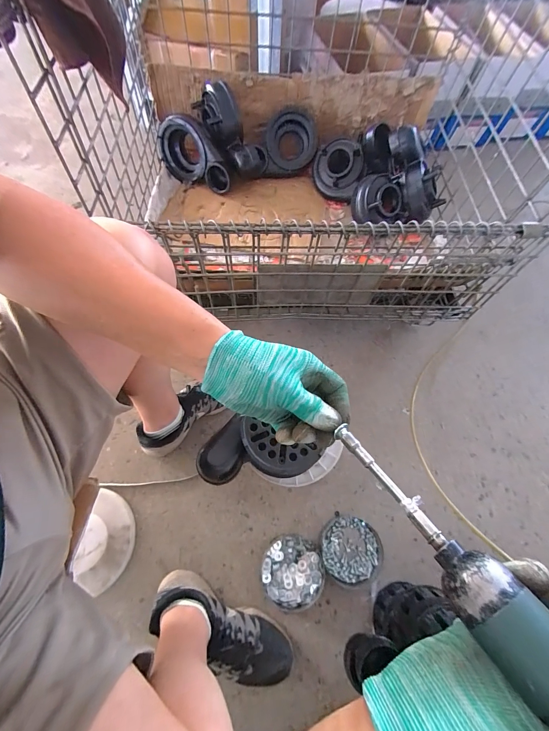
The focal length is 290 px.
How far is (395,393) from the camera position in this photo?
0.781m

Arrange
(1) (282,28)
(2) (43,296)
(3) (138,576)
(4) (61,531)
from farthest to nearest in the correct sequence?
(1) (282,28) → (3) (138,576) → (4) (61,531) → (2) (43,296)

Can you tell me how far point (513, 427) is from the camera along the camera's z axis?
2.427ft

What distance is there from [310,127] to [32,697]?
3.699ft

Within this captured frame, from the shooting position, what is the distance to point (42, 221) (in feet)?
0.781

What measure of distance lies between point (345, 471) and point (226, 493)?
0.287 meters

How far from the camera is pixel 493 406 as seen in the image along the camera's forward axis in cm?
77.1

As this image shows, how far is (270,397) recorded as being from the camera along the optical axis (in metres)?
0.254

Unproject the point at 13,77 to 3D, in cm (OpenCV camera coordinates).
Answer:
(-104.0, -115.1, 114.7)

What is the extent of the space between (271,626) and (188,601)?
0.186 m

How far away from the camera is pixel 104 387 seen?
37.7cm

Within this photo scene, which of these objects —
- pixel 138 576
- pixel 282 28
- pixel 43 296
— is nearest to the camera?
pixel 43 296

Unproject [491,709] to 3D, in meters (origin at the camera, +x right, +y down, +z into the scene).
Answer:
(0.104, 0.165, 0.138)

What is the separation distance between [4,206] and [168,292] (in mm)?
136

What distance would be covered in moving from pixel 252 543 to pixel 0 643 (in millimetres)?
450

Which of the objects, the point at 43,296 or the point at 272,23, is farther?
the point at 272,23

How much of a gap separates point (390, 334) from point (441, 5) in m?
0.744

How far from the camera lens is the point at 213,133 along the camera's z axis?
0.722 m

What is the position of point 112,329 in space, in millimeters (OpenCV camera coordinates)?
(-154, -34, 273)

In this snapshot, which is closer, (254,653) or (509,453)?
(254,653)

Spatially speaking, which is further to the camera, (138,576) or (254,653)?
(138,576)

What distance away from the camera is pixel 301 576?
609mm

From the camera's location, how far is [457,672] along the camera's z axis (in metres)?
0.149
